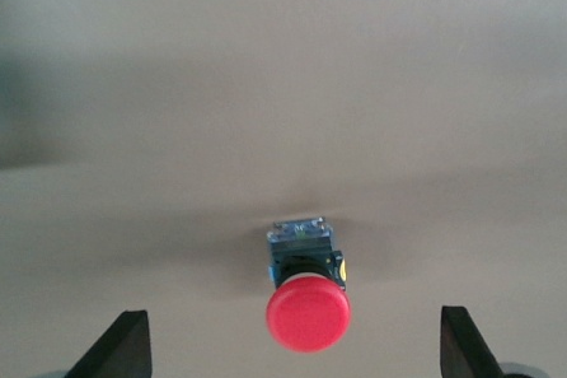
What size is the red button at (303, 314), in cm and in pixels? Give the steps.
Physical size ≈ 3.8 cm
Edges: (266, 314), (350, 314)
Size in the image = 350 − 266 = 84 px
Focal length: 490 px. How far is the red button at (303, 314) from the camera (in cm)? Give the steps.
Depth = focal length × physical size / size in the image = 490 × 3.8 / 84 = 22.2 cm
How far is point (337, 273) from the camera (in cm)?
25.2
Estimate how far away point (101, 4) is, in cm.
24.8
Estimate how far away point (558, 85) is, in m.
0.29
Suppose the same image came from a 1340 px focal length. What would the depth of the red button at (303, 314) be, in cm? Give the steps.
Depth = focal length × physical size / size in the image = 1340 × 3.8 / 84 = 60.6 cm
